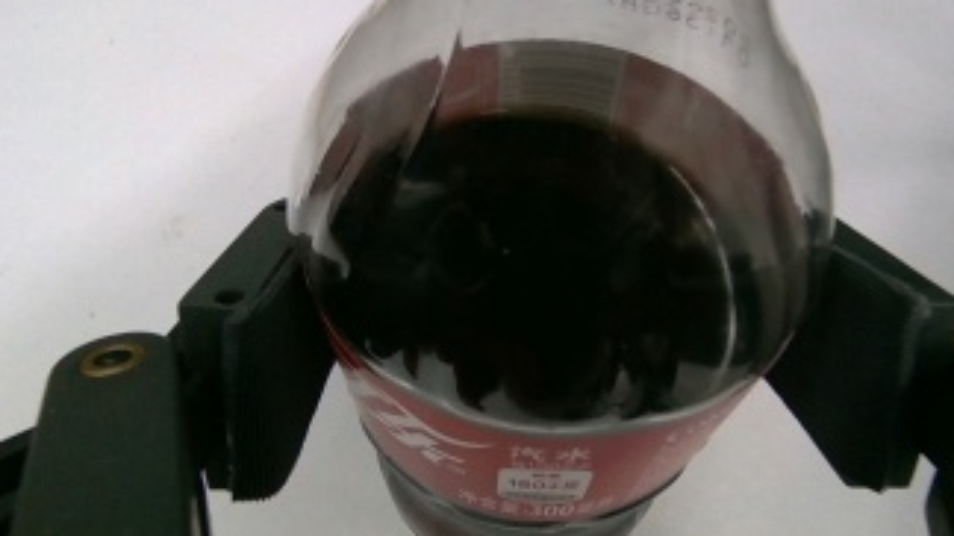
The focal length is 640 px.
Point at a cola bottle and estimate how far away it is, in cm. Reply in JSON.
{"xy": [563, 219], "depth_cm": 6.5}
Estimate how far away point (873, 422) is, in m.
0.077
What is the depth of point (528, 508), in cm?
9.0
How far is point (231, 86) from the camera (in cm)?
27.4
